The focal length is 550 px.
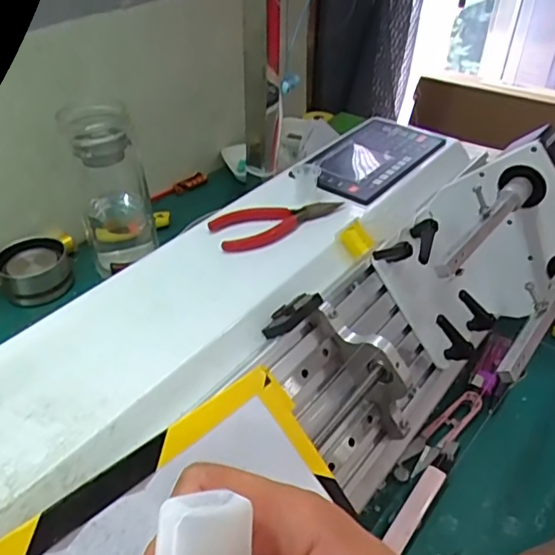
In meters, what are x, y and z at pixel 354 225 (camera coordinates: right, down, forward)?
(0.065, -0.044, 0.466)

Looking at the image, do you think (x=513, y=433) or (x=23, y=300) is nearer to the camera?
(x=513, y=433)

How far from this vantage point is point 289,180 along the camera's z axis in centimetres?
51.5

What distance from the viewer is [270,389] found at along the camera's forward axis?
0.33m

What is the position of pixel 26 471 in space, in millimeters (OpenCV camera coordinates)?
(-138, 107, 302)

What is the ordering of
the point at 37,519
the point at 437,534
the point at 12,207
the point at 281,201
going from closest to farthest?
1. the point at 37,519
2. the point at 437,534
3. the point at 281,201
4. the point at 12,207

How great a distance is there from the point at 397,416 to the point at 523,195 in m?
0.20

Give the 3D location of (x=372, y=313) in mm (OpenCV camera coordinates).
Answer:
(82, 31, 476)

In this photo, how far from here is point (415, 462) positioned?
0.46m

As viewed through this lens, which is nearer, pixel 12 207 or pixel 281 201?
pixel 281 201

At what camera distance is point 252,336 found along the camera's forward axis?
40.2cm

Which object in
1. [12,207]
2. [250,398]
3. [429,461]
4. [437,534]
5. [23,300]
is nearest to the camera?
[250,398]

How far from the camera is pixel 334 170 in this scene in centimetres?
56.6

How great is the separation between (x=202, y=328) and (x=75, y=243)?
340mm

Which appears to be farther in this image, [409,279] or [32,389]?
[409,279]

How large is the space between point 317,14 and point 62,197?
0.49 metres

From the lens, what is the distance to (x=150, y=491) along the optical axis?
0.29m

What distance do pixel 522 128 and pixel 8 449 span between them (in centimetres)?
120.8

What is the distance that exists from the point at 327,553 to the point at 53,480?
172mm

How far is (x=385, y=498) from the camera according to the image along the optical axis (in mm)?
430

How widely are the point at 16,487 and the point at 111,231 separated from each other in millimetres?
376

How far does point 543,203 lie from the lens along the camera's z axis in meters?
0.45

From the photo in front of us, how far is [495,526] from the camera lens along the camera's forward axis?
41.6 centimetres
